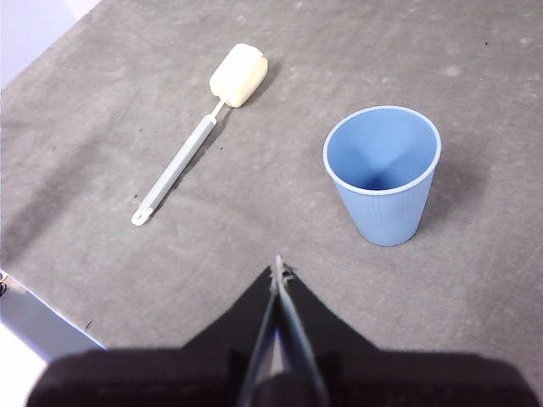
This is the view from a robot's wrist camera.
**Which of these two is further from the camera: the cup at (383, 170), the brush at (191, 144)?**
brush

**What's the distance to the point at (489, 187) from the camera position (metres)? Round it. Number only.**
0.35

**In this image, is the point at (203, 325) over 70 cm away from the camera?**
Nope.

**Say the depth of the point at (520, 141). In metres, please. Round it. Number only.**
0.37

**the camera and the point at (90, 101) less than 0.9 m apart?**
Yep.

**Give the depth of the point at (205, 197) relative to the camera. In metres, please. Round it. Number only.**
0.45

